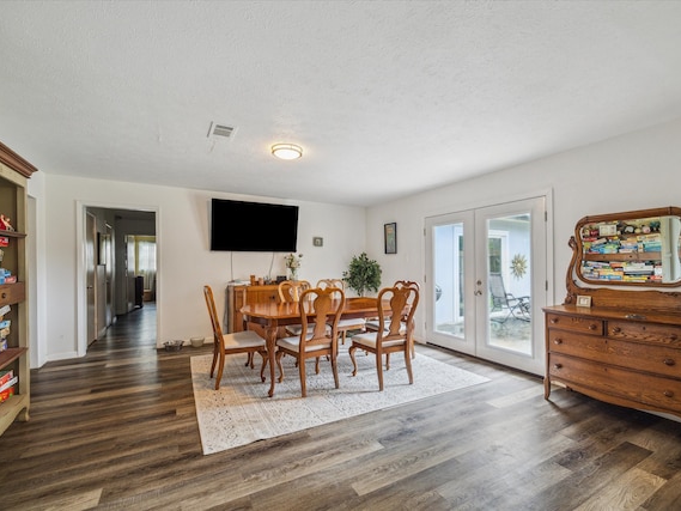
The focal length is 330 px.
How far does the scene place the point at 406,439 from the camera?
89.7 inches

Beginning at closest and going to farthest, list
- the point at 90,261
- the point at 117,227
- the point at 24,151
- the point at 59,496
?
the point at 59,496 → the point at 24,151 → the point at 90,261 → the point at 117,227

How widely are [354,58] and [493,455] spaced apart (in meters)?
2.52

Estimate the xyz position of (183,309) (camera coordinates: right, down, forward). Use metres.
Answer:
(-2.32, 0.80, 4.84)

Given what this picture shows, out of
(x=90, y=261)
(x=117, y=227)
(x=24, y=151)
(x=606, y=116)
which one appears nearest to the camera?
(x=606, y=116)

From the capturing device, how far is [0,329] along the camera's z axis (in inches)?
94.0

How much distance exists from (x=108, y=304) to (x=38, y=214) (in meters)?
2.83

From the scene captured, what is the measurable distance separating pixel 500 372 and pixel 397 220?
9.32 ft

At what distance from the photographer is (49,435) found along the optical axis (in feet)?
7.60

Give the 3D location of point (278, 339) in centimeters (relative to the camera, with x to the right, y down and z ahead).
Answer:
(-63, 86, 334)

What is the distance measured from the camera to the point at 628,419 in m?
2.55

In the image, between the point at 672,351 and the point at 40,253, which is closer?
the point at 672,351

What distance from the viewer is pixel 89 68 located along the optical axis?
1.85 metres

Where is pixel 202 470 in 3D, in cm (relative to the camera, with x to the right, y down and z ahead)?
(-81, 127, 193)

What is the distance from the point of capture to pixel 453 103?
229cm

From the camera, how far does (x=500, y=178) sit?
12.7ft

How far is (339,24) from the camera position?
60.2 inches

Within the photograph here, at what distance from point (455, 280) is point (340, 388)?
7.61ft

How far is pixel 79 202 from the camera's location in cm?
424

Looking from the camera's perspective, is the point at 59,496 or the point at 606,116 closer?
the point at 59,496

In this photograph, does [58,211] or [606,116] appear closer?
[606,116]

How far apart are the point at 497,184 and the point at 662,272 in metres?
1.77

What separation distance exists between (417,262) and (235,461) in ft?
12.5
